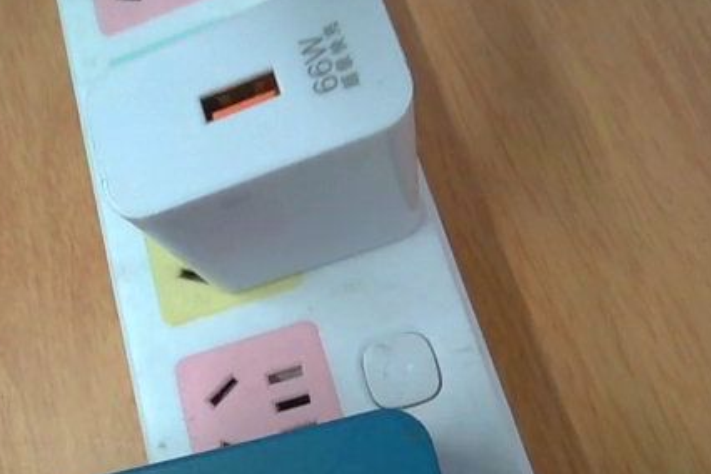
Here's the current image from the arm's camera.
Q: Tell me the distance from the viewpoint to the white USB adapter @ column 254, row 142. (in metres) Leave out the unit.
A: 0.099
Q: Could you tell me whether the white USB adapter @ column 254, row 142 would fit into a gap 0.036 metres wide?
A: no
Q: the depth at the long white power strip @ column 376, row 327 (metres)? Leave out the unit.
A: 0.141
